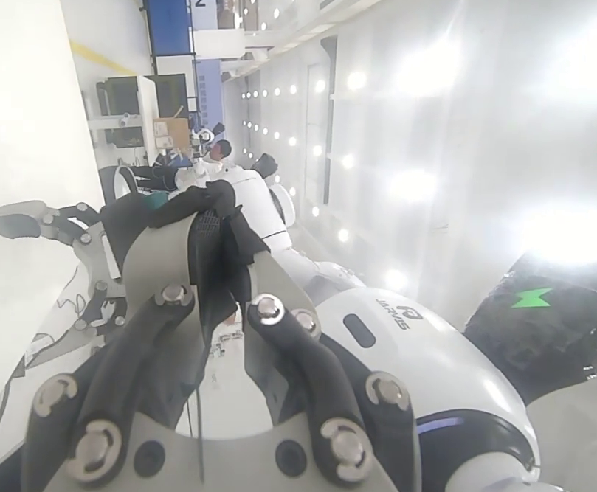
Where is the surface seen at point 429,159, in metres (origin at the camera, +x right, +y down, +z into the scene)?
(1.684, -1.206, 4.890)

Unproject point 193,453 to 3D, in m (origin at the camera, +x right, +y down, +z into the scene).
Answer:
(-0.020, 0.038, 0.060)

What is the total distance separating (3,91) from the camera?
0.371 metres

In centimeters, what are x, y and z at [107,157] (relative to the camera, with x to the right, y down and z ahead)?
(-173.0, -80.3, 262.0)

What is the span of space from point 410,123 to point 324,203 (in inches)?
88.85

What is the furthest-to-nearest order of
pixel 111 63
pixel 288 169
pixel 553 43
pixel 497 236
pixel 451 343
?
1. pixel 288 169
2. pixel 497 236
3. pixel 553 43
4. pixel 111 63
5. pixel 451 343

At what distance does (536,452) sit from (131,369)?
21.69 inches

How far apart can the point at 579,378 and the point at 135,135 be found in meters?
2.779

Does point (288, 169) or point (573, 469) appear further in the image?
point (288, 169)

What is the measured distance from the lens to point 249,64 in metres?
5.768

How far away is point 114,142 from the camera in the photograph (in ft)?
8.215

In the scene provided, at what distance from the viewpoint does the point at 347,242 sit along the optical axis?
6.480m

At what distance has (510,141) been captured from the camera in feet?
13.353

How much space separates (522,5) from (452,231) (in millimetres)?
2494

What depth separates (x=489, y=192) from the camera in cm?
435.4

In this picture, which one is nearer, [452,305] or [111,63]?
[111,63]

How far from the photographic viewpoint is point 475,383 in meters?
0.479

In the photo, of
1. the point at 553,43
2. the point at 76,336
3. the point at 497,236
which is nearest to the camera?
the point at 76,336

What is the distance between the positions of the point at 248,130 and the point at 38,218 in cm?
645.4

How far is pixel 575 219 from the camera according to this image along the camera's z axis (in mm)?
3775

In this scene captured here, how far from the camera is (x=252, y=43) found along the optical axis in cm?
573.8

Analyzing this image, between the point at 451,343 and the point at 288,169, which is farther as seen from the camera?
the point at 288,169

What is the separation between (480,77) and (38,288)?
487.7 cm
